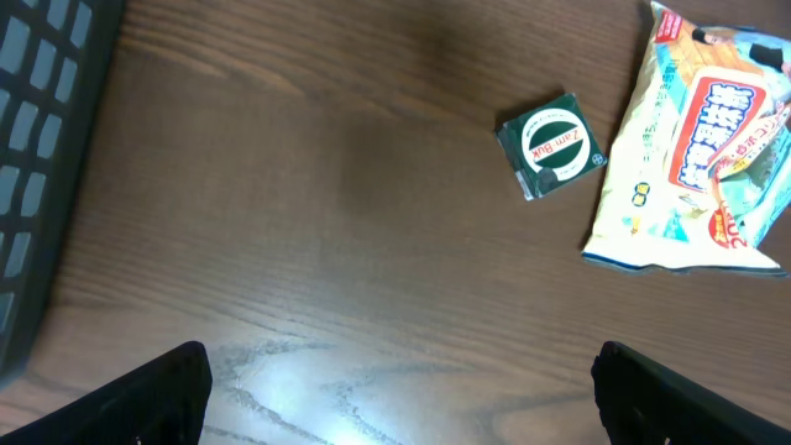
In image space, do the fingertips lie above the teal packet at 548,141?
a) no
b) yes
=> a)
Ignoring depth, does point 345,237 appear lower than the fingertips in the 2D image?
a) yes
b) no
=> b)
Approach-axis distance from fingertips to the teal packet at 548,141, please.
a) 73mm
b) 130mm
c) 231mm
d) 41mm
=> c)
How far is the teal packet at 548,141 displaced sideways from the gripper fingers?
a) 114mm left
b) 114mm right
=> b)
